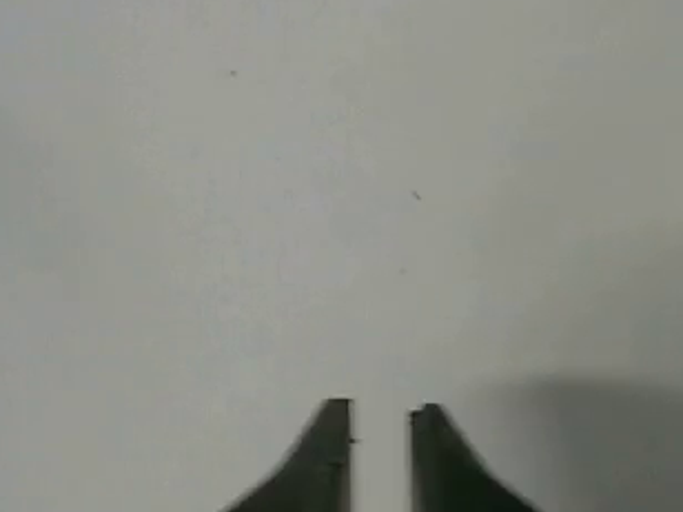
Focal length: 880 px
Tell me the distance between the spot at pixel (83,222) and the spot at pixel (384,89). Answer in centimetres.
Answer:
14.0 centimeters
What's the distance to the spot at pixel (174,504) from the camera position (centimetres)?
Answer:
29.0 centimeters
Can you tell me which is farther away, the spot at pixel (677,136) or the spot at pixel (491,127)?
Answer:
The spot at pixel (491,127)
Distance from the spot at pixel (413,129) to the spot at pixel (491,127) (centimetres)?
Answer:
2.2 centimeters
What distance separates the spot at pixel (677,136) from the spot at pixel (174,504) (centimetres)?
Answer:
20.0 centimeters
